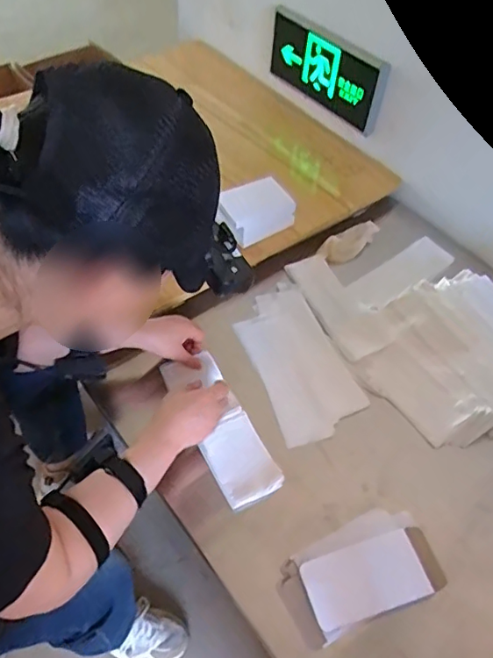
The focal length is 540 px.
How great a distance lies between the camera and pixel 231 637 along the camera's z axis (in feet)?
3.36

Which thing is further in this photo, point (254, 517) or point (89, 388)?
point (89, 388)

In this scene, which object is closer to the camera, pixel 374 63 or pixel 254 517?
pixel 254 517

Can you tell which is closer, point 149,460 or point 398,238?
point 149,460

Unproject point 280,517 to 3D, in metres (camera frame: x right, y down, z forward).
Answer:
(0.048, 0.270, 0.760)

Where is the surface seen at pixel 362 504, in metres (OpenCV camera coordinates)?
(0.170, 0.257, 0.776)

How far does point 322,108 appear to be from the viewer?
1293mm

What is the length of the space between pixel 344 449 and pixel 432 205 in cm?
62.8

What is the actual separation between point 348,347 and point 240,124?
2.190 feet

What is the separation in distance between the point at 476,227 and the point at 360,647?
0.85m

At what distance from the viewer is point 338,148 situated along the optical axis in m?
1.26

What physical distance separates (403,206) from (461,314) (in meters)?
0.37

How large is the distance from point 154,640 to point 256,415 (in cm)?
51.9

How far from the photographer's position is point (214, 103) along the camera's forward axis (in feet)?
4.08

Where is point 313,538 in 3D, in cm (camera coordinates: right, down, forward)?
(9.4, 29.4, 74.2)

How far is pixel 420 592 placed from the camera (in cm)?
68.4

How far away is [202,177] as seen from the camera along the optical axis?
0.45 metres

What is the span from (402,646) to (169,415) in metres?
0.42

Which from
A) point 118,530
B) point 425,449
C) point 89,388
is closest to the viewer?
point 118,530

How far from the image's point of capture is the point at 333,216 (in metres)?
1.13

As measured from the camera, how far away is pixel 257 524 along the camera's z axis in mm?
748

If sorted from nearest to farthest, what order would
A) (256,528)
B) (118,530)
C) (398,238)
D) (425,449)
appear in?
(118,530)
(256,528)
(425,449)
(398,238)

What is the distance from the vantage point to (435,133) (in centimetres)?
114.6
